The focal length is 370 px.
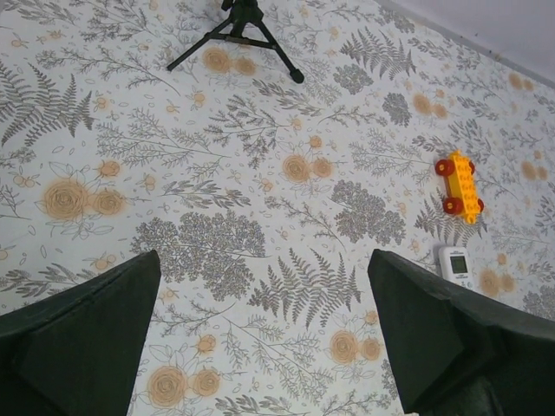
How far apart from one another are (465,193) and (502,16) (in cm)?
39.2

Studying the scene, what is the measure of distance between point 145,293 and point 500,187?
69.8 cm

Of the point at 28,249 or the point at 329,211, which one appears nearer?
the point at 28,249

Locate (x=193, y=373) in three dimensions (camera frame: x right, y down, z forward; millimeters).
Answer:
(-88, 175, 388)

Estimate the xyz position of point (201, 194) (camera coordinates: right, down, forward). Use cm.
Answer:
(-9.1, -1.6, 44.4)

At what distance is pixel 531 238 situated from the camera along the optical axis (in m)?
0.661

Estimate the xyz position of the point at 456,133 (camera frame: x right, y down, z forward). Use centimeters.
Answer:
(31.3, -13.0, 65.6)

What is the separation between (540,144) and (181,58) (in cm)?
71.1

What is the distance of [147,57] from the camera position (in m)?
0.464

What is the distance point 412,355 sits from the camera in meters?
0.106

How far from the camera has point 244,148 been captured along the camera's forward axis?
0.483m

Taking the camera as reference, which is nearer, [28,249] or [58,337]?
[58,337]

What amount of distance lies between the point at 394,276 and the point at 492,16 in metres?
0.801

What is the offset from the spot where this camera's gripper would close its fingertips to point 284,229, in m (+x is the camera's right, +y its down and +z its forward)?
(0.013, 0.007, 0.326)

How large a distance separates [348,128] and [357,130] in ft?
0.056

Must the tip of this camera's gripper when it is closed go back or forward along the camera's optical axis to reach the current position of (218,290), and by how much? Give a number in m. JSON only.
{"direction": "forward", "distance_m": 0.272}

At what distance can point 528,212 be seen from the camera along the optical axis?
2.222ft

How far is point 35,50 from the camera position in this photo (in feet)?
1.354

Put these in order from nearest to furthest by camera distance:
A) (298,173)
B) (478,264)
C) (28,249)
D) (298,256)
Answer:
(28,249), (298,256), (298,173), (478,264)

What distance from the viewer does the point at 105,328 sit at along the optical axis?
0.099 metres

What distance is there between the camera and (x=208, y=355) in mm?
399

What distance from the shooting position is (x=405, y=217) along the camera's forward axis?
0.560 m

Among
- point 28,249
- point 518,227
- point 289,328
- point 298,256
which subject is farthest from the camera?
point 518,227

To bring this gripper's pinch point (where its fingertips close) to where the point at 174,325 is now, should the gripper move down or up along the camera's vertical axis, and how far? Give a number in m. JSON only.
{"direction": "down", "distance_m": 0.105}

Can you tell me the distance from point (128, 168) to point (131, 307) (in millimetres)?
334

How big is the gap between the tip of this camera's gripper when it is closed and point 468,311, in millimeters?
80

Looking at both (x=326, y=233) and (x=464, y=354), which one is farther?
(x=326, y=233)
